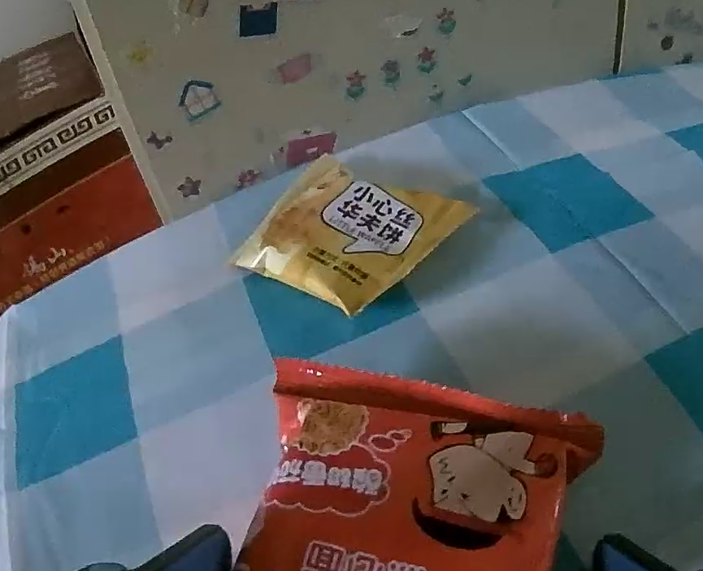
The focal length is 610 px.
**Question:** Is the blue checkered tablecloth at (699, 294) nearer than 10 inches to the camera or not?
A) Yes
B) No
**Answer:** A) Yes

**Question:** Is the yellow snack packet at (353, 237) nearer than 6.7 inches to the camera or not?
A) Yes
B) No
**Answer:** B) No

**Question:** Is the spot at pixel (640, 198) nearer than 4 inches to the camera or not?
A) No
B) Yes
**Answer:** A) No

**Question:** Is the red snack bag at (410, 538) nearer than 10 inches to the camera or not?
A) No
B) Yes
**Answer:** B) Yes

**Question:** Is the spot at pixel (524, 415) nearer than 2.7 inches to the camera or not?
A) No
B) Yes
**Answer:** A) No

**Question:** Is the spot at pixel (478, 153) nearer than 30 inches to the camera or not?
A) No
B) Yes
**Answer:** B) Yes

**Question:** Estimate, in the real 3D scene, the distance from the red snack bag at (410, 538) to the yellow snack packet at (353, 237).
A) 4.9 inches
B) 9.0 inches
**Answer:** A) 4.9 inches

